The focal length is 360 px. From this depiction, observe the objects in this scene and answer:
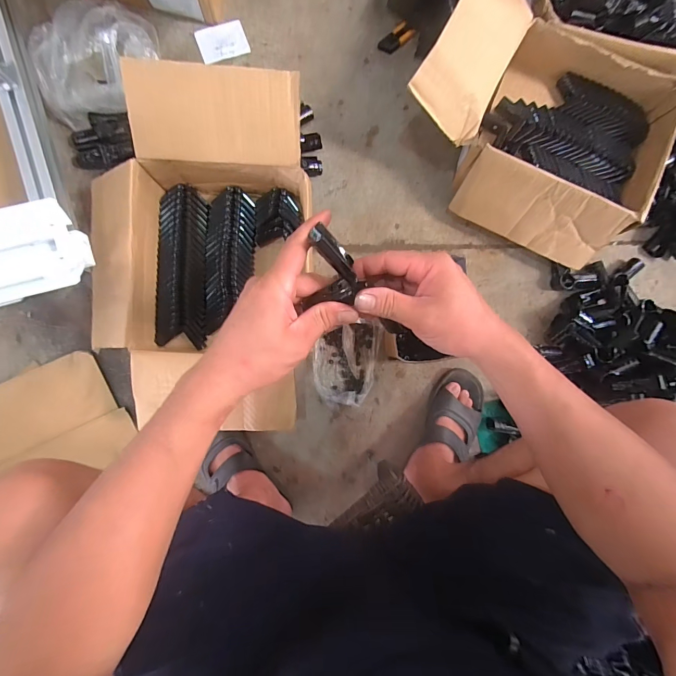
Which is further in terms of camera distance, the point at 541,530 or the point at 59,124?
the point at 59,124

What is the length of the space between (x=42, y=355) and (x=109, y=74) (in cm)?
51.7

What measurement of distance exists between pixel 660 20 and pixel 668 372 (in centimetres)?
65.6

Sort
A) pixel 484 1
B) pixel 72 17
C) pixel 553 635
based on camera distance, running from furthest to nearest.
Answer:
pixel 72 17, pixel 484 1, pixel 553 635

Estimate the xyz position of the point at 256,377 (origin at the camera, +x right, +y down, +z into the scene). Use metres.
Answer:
(-0.065, 0.032, 0.286)

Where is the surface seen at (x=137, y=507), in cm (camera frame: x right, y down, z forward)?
(-14.6, 12.3, 26.0)

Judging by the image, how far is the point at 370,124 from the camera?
76.3cm

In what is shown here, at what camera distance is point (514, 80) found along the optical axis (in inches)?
29.26

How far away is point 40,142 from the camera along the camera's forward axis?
56.9cm

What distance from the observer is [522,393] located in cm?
31.2

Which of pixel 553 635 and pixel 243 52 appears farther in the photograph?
pixel 243 52

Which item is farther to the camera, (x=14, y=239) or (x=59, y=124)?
(x=59, y=124)

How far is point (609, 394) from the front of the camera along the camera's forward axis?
2.185 feet

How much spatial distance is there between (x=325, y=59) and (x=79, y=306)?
722 mm

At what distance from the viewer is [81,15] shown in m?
0.669

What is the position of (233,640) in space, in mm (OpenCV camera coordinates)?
(-105, 305, 361)

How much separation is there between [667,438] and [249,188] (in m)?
0.711

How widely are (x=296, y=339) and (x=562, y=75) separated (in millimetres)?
858

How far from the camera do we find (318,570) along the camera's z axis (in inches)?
16.61

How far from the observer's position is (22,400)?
670 mm

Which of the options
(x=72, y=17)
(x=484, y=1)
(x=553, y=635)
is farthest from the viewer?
(x=72, y=17)

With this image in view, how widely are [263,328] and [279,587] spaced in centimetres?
30.7

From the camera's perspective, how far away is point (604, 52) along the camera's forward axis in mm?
679
